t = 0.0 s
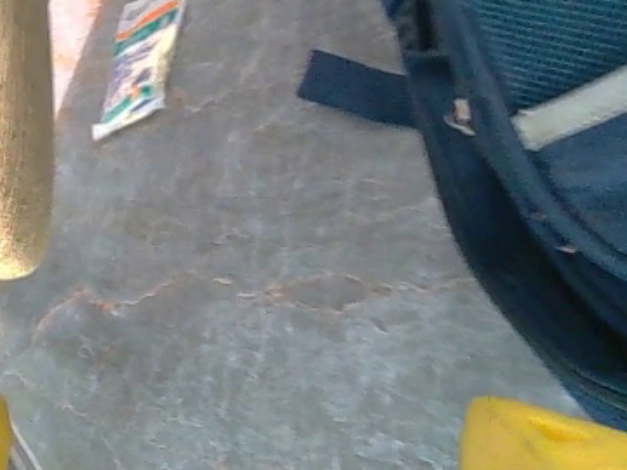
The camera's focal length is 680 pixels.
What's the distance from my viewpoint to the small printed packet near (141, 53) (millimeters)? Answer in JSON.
{"result_mm": 491}
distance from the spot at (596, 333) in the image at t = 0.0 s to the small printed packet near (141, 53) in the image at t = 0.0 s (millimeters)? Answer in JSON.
{"result_mm": 397}
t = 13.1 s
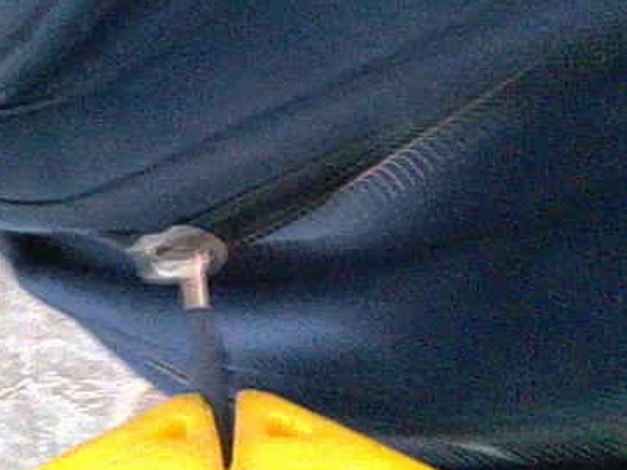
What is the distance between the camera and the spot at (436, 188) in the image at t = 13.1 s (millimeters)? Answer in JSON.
{"result_mm": 137}
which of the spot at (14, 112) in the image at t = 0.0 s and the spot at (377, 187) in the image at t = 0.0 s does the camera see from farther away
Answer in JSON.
{"result": "spot at (377, 187) in the image at t = 0.0 s"}
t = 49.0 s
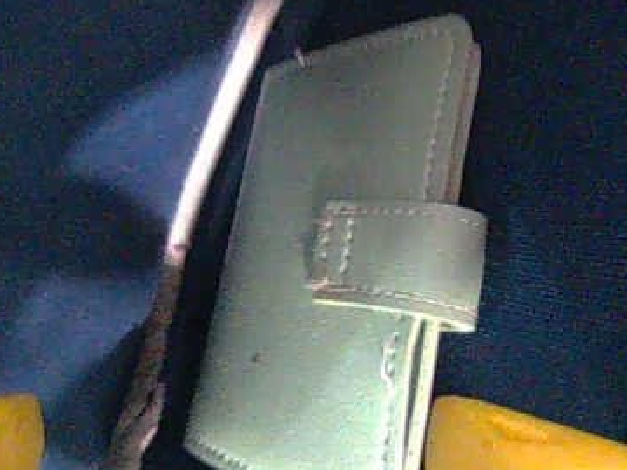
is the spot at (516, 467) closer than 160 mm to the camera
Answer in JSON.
{"result": true}
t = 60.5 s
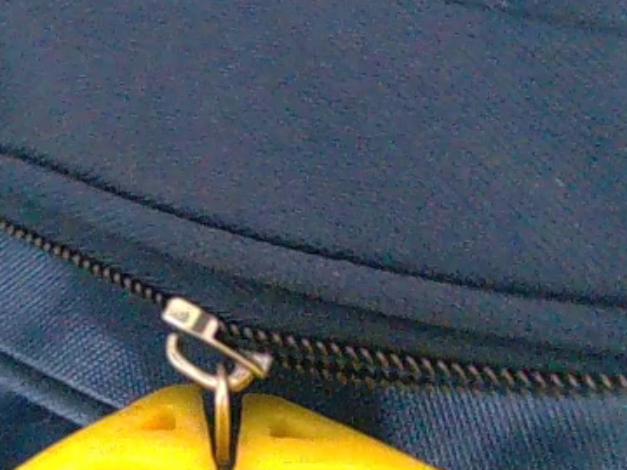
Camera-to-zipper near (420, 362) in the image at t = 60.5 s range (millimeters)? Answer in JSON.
{"result_mm": 92}
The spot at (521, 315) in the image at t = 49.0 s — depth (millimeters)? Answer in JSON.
{"result_mm": 132}
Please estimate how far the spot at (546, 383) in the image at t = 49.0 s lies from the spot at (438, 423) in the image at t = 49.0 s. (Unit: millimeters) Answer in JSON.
{"result_mm": 44}
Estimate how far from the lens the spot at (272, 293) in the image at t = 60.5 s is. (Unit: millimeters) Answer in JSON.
{"result_mm": 96}
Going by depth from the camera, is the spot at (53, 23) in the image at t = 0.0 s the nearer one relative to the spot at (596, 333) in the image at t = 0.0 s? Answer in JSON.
{"result": false}
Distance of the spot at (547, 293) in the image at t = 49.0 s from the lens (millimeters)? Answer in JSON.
{"result_mm": 128}
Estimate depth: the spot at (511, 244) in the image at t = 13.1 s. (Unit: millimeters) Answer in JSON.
{"result_mm": 136}
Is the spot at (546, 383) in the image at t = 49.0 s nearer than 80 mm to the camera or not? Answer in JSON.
{"result": false}
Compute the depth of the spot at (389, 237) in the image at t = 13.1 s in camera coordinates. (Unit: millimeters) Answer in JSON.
{"result_mm": 144}
